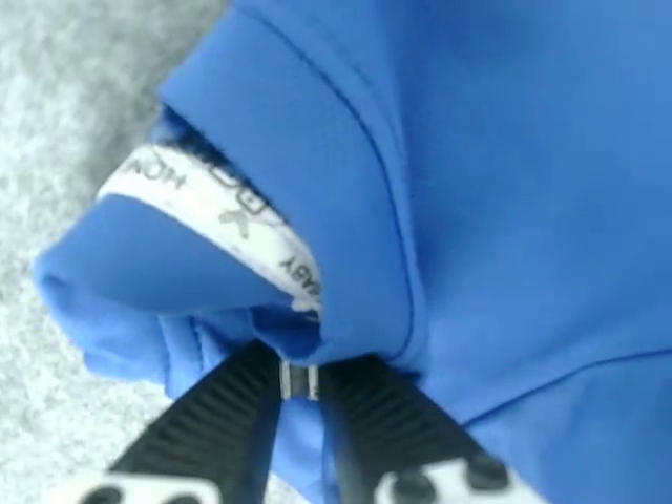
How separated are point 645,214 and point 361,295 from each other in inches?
2.70

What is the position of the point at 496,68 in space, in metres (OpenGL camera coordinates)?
(0.031, 0.036, -0.092)

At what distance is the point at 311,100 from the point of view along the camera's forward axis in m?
0.09

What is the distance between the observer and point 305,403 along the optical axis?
0.403ft

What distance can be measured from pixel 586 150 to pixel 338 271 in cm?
5.9

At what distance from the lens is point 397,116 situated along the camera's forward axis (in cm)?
9.3

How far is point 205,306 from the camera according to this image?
0.298 ft

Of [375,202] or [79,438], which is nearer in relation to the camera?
[375,202]

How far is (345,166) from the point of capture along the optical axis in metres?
0.09

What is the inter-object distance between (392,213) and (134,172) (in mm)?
50

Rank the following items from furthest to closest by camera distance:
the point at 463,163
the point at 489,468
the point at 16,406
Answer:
the point at 16,406 → the point at 463,163 → the point at 489,468

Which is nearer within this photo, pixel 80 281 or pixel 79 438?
pixel 80 281

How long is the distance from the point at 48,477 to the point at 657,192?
0.18m

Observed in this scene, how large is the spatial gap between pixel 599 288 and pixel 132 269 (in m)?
0.11

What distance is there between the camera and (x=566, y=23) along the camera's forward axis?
88mm

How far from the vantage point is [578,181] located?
0.342ft

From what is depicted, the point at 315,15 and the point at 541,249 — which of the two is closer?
the point at 315,15

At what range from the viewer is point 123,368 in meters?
0.11

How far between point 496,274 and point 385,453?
2.01 inches

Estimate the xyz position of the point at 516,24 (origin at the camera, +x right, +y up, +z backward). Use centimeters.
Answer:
(3.4, 4.2, -8.8)

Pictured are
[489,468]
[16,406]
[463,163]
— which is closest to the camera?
[489,468]

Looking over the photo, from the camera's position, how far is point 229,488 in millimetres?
76

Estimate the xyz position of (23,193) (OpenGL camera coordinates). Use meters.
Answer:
(-0.067, 0.013, -0.102)
